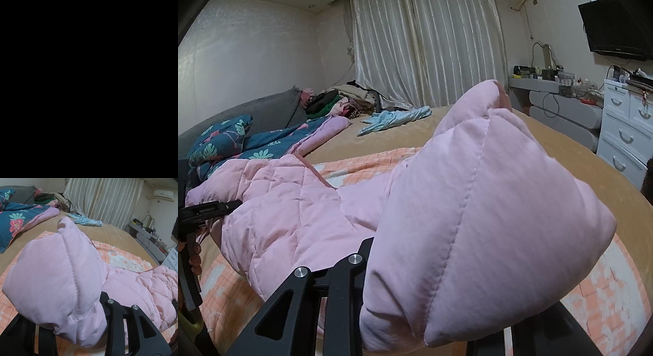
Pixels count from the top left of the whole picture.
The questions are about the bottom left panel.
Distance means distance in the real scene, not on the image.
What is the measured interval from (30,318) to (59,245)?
58 millimetres

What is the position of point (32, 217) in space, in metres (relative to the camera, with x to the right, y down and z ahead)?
(-0.441, -0.396, 0.471)

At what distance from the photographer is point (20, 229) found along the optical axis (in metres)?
0.379

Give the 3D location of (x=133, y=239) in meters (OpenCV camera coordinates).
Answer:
(0.775, -0.452, 1.239)

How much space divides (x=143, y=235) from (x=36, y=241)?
92.61 inches

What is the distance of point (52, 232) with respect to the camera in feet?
1.749

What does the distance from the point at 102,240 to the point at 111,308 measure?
67.0 centimetres

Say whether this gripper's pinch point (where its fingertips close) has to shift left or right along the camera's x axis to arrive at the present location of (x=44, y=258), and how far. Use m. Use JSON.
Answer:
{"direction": "left", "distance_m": 0.019}

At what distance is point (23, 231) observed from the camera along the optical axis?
46.4 cm

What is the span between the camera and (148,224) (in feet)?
7.217

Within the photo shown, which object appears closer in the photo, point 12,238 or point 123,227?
point 12,238

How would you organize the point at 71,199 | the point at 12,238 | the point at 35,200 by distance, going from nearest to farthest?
the point at 12,238
the point at 35,200
the point at 71,199

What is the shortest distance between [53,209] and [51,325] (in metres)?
1.323

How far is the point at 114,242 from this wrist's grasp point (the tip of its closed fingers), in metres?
0.708

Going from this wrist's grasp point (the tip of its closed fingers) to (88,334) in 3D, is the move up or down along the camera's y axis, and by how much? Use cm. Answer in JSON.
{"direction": "down", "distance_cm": 2.1}

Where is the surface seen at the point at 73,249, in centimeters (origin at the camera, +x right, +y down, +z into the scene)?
(-1.2, -1.3, 6.1)

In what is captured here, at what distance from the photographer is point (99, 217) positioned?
2272mm

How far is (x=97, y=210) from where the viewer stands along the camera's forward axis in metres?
2.106

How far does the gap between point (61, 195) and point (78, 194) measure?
0.465 meters

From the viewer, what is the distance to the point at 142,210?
199.4cm

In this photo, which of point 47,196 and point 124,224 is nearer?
point 47,196

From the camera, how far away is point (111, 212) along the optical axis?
7.001ft

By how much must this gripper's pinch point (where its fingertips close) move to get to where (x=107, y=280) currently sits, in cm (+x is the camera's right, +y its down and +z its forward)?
(4.4, -0.8, 1.4)

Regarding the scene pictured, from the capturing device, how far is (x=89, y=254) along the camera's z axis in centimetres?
6.8

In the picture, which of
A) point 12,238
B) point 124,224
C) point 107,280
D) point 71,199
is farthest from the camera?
point 124,224

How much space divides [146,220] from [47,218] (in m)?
3.031

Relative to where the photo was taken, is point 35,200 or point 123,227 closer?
point 35,200
